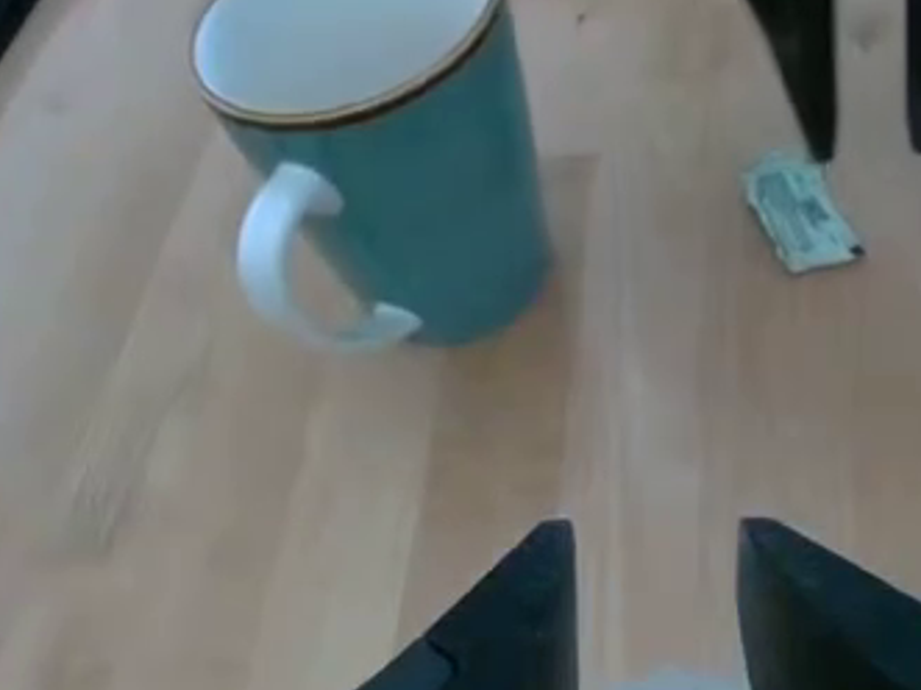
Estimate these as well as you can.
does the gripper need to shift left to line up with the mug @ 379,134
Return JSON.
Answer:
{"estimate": true}
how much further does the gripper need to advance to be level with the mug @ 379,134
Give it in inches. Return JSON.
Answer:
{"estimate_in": 6}
